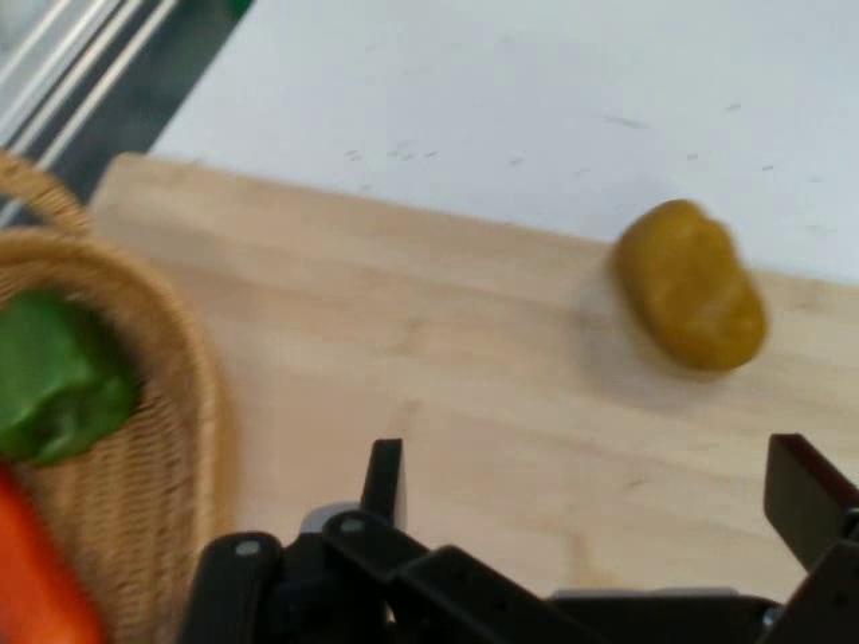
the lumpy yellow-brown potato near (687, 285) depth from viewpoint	40.3 centimetres
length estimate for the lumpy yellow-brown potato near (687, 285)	9.0 centimetres
